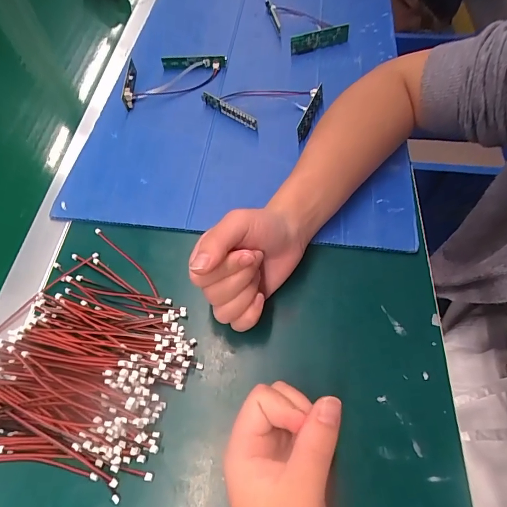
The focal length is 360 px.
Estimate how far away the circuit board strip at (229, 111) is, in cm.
42.2
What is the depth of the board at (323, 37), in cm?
49.1
